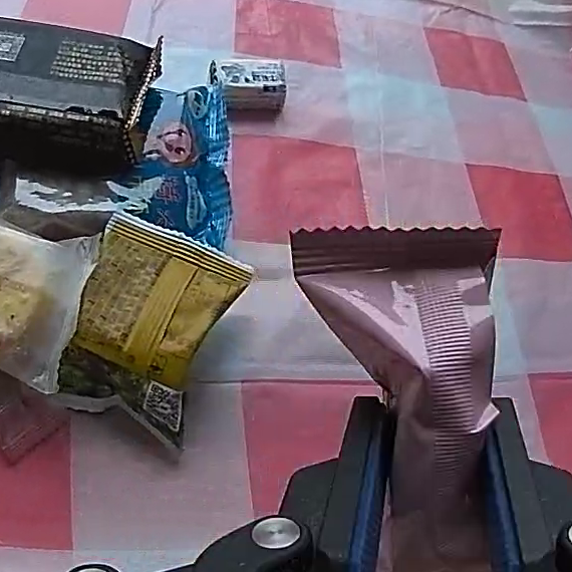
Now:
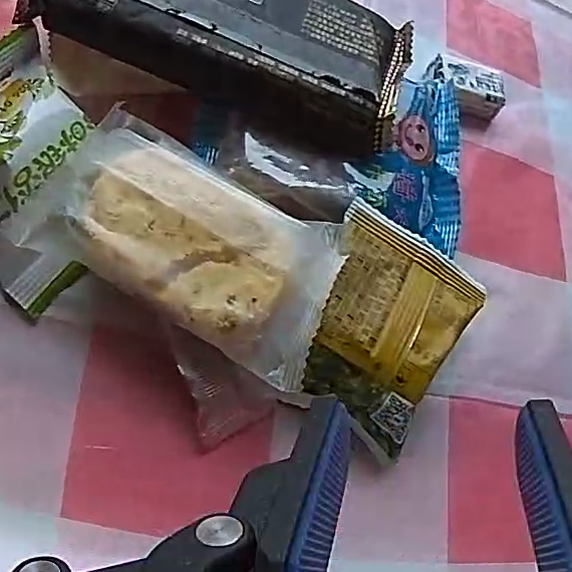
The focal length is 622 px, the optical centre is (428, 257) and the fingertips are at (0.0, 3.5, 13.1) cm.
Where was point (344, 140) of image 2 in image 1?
[98, 161]
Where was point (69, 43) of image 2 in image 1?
out of view
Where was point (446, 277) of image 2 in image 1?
[206, 265]
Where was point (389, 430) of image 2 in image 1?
[162, 418]
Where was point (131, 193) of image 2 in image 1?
out of view
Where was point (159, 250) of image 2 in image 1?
out of view
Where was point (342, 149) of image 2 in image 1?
[101, 169]
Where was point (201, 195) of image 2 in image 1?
out of view
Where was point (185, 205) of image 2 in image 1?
out of view
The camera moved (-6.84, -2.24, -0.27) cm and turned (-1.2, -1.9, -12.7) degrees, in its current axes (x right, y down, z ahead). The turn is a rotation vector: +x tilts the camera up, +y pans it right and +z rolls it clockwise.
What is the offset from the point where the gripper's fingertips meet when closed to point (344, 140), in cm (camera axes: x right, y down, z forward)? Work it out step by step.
Match in image 1: (98, 161)
Lens distortion: too large to triangulate
Depth by eye ≈ 19.4 cm
Right of the camera = (x − centre x) × depth / focal length = (344 − 428) × 19.4 / 622 = -2.6 cm
Down from the camera = (y − centre y) × depth / focal length = (140 − 257) × 19.4 / 622 = -3.6 cm
Offset = (right, down, depth) − fingertips = (-2.6, -3.6, 19.4) − (0.0, 3.5, 13.1) = (-2.6, -7.1, 6.3) cm
Between the fingers? no
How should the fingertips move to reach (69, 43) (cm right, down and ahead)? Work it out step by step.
Match in image 1: out of view, so can't triangulate
Depth by eye ≈ 15.9 cm
Right of the camera ≈ -11.0 cm
Down from the camera ≈ -6.5 cm
Offset = (right, down, depth) − fingertips = (-11.0, -6.5, 15.9) − (0.0, 3.5, 13.1) = (-11.0, -10.0, 2.8) cm
Between the fingers? no
